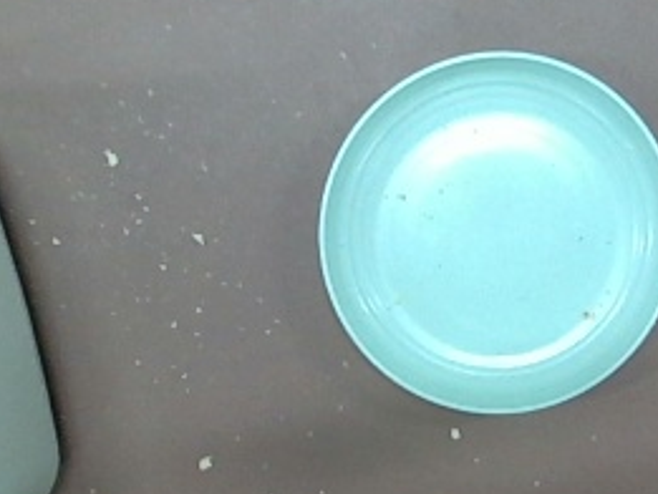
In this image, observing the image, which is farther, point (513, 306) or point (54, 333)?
point (54, 333)

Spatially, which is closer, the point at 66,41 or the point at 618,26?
the point at 618,26

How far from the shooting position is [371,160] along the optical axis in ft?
1.820

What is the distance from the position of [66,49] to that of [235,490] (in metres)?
0.270

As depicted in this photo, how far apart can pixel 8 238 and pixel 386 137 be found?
226 mm

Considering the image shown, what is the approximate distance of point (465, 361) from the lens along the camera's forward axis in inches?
22.03

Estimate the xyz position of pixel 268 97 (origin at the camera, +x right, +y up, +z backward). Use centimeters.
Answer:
(-3.2, 8.2, -56.9)

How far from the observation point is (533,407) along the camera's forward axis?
54.6 cm

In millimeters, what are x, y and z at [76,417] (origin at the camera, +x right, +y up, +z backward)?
(-149, -103, -596)

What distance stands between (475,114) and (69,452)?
312mm

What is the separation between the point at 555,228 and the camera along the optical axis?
550mm

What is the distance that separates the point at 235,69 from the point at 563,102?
0.183 meters

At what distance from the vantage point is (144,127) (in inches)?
22.77

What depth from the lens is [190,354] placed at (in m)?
0.585

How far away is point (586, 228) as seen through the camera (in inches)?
21.56

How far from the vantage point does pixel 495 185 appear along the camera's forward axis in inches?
21.76

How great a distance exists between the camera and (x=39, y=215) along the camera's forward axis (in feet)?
1.932

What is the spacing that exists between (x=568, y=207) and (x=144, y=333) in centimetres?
25.6

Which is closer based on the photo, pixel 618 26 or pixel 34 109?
pixel 618 26

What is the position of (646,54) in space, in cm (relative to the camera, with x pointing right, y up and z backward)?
(17.7, 10.7, -54.3)

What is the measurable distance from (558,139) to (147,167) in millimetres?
233
